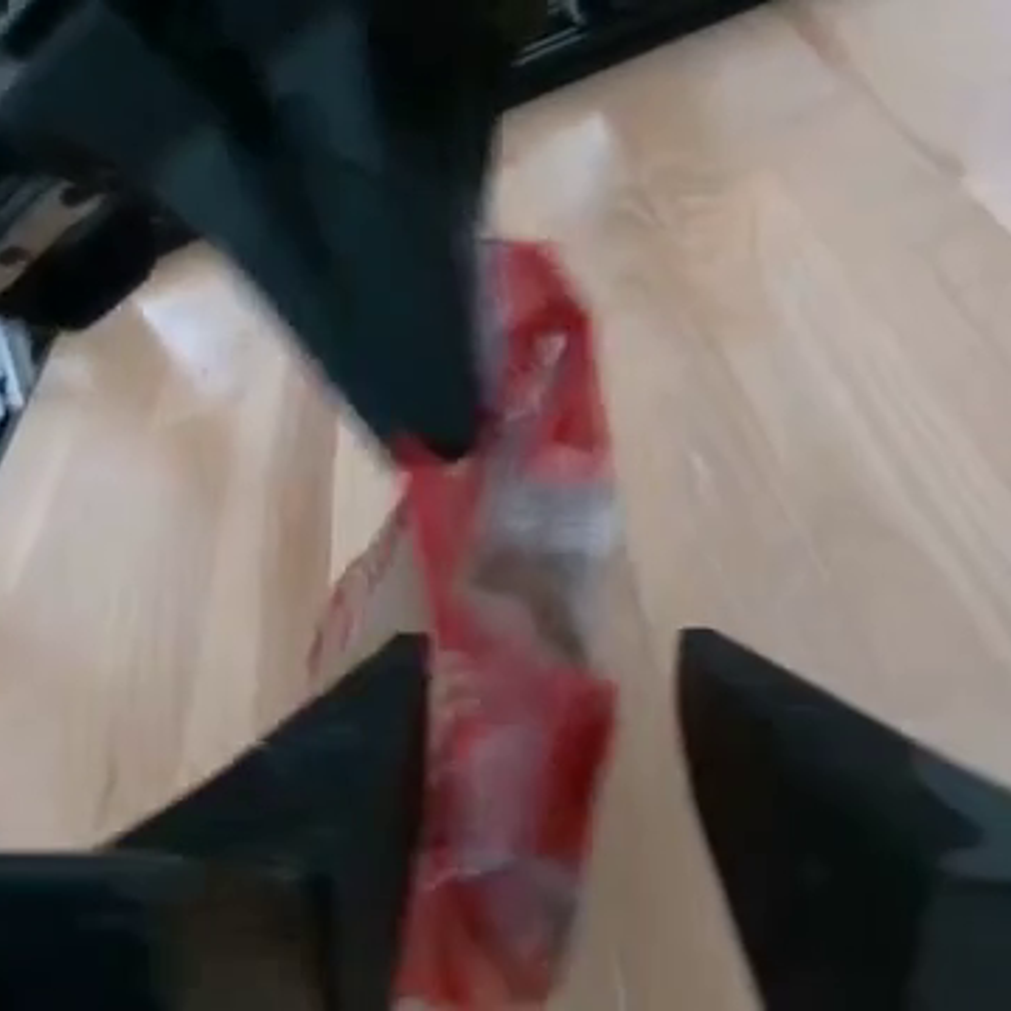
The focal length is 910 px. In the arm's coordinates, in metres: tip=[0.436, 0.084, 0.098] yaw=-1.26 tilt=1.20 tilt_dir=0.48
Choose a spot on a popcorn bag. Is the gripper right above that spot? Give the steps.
Popcorn bag: at (473, 574)
Going straight down, the gripper lands at: (551, 667)
Error right in the picture: about -0.007 m
Error up in the picture: about 0.011 m
Picture right, in the arm's axes = (cos(yaw), sin(yaw)) = (cos(-1.26), sin(-1.26)) = (0.306, -0.952)
Picture up, in the arm's axes = (-sin(yaw), cos(yaw)) = (0.952, 0.306)
Move = error right * picture right + error up * picture up = -0.007 * (0.306, -0.952) + 0.011 * (0.952, 0.306) = (0.008, 0.010) m
Goal = tip + move = (0.436, 0.084) + (0.008, 0.010) = (0.444, 0.094) m
Distance to move = sqrt(0.008^2 + 0.010^2) = 0.013 m
Lined up (within 0.02 m)? 0.013 < 0.02, so yes
